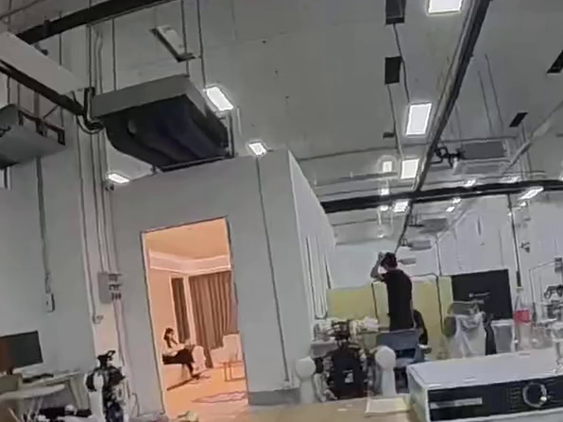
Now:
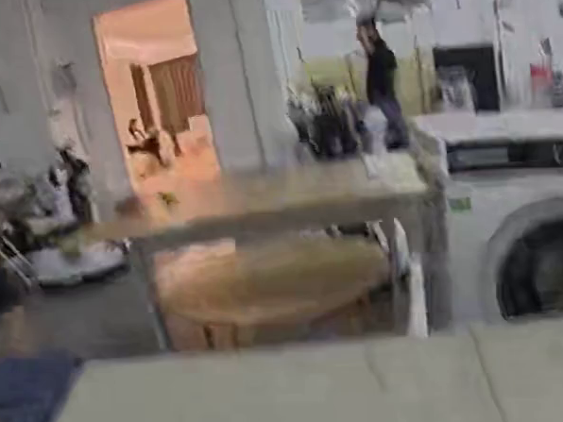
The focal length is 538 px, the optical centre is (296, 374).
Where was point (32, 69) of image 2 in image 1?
[82, 272]
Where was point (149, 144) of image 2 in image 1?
[183, 356]
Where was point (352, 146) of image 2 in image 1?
[363, 379]
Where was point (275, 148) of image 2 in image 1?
[298, 372]
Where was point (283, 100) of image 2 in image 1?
[310, 325]
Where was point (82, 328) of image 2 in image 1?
out of view
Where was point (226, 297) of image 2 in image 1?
out of view
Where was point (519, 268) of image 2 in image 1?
out of view
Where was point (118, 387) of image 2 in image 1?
out of view
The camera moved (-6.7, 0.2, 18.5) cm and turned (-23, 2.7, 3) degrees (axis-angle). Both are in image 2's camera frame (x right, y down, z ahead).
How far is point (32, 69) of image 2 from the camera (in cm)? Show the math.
Match in image 1: (82, 272)
Lens distortion: too large to triangulate
Estimated depth ≈ 462.3 cm
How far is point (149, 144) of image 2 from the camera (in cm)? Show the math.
Match in image 1: (183, 356)
Lens distortion: too large to triangulate
Estimated depth ≈ 586.5 cm
